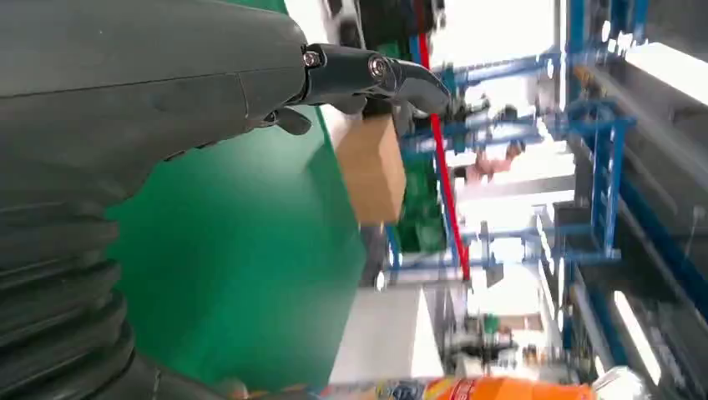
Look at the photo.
Compare the depth of pixel (x=387, y=110) and pixel (x=293, y=382). Which is farther? Tell me briefly.
Pixel (x=387, y=110), by depth.
Work out how far pixel (x=293, y=382) is from pixel (x=387, y=110). Use mm. Tell me briefly.
Best guess: 810 mm.
